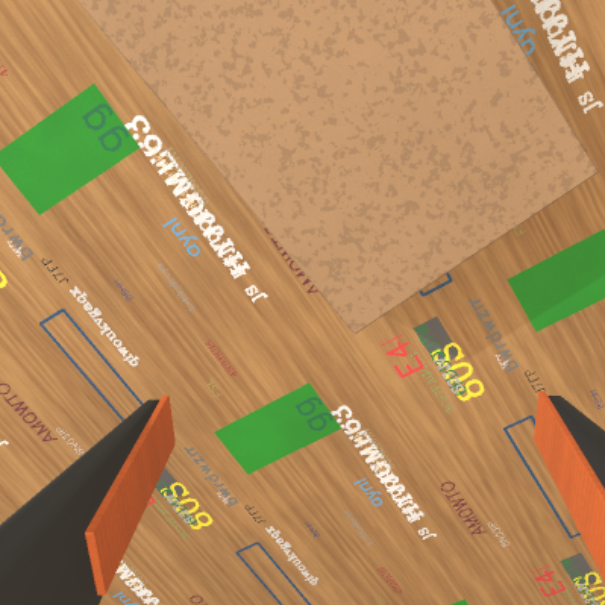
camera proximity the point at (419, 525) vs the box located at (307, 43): The box located at (307, 43)
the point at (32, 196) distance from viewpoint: 250 millimeters
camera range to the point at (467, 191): 193 millimeters
